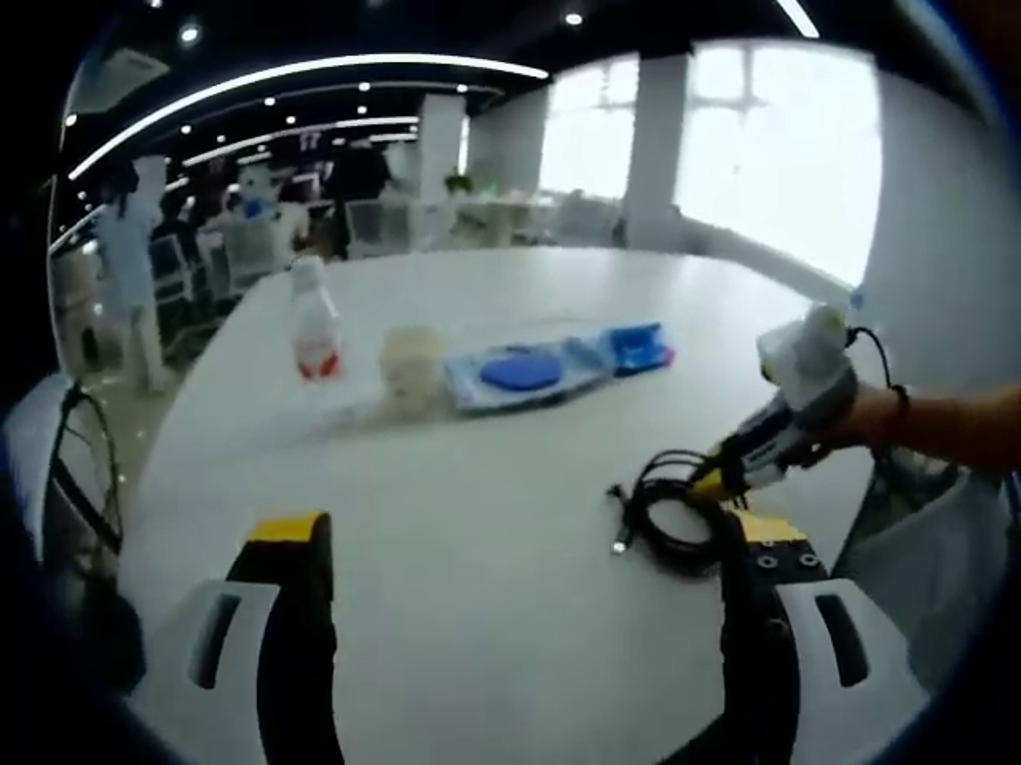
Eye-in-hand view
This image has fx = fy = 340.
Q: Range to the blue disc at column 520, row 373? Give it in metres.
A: I'd say 0.417 m.
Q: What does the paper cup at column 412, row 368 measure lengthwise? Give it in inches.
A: I make the paper cup at column 412, row 368 about 3.8 in.
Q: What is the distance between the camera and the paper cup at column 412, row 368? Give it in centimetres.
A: The paper cup at column 412, row 368 sits about 31.3 cm away.
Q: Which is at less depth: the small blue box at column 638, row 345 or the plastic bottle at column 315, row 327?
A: Looks like the plastic bottle.
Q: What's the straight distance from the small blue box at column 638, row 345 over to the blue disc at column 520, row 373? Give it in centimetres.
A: Just about 20.4 cm.
